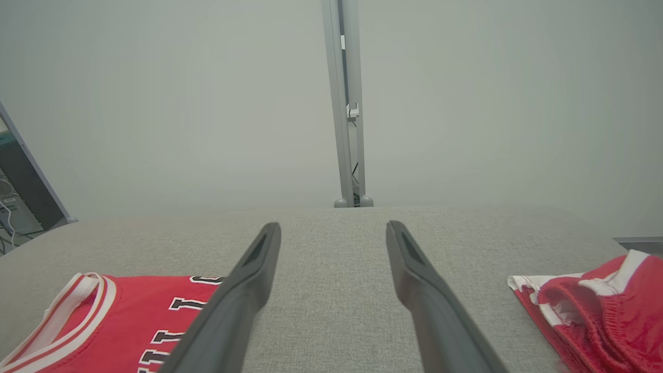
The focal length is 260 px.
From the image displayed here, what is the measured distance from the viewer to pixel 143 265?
38.1 centimetres

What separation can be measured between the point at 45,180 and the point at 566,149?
1.55 meters

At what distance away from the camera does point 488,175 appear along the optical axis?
70.1 centimetres

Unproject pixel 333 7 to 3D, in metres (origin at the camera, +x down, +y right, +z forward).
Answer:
(-0.411, 0.003, 0.594)

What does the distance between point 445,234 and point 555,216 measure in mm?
199

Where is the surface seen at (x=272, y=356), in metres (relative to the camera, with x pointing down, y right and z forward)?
(0.154, -0.054, 0.236)

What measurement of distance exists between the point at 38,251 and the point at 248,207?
46.3 cm

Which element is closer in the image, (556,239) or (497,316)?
(497,316)

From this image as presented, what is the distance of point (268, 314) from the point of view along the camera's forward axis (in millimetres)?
276

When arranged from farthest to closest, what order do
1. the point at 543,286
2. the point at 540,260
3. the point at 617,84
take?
the point at 617,84
the point at 540,260
the point at 543,286

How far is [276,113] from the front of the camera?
694 millimetres

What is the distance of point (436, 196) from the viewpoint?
751 millimetres

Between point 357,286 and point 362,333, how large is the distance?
0.188 ft

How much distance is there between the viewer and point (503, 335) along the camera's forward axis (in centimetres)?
23.1

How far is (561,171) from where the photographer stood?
66.4cm

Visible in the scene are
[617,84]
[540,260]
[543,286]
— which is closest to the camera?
[543,286]

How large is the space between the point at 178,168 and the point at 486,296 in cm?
82.3

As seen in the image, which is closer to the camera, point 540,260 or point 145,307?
point 145,307

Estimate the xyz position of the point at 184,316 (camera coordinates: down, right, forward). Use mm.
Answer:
(121, -136, 240)

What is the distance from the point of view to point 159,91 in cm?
68.9

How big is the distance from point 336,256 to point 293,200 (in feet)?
1.51

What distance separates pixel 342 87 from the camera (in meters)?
0.66
